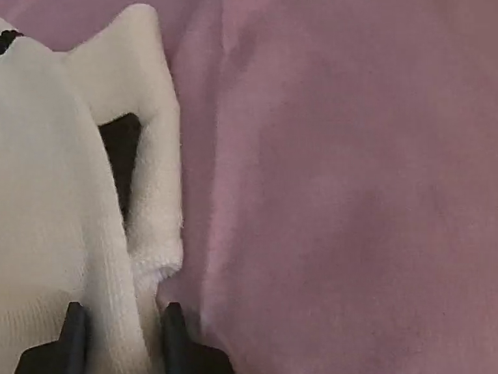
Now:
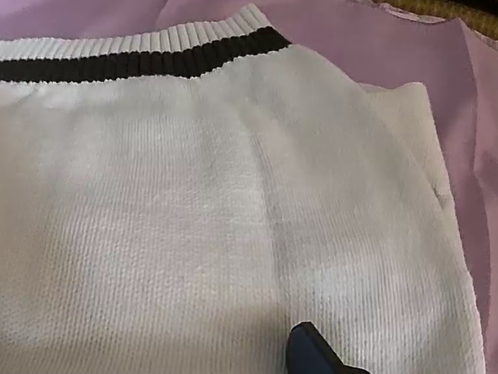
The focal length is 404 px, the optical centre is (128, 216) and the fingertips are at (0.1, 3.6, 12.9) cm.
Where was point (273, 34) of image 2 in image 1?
[8, 36]
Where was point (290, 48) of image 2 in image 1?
[12, 44]
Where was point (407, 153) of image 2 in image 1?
[77, 100]
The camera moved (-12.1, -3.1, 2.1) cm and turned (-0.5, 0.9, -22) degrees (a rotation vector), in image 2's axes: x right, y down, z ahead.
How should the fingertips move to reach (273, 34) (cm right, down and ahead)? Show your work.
Match in image 1: (8, 36)
Lens distortion: too large to triangulate
Estimated depth ≈ 21.7 cm
Right of the camera ≈ 8.9 cm
Down from the camera ≈ -11.1 cm
Offset = (right, down, depth) - fingertips = (8.9, -11.1, 21.7) - (0.1, 3.6, 12.9) = (8.8, -14.7, 8.8) cm
Is that point where the fingertips would close? no
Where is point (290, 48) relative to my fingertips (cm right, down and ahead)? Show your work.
Match in image 1: (12, 44)
Lens distortion: too large to triangulate
Estimated depth ≈ 20.3 cm
Right of the camera ≈ 9.2 cm
Down from the camera ≈ -9.6 cm
Offset = (right, down, depth) - fingertips = (9.2, -9.6, 20.3) - (0.1, 3.6, 12.9) = (9.1, -13.2, 7.4) cm
Is that point where the fingertips would close? no
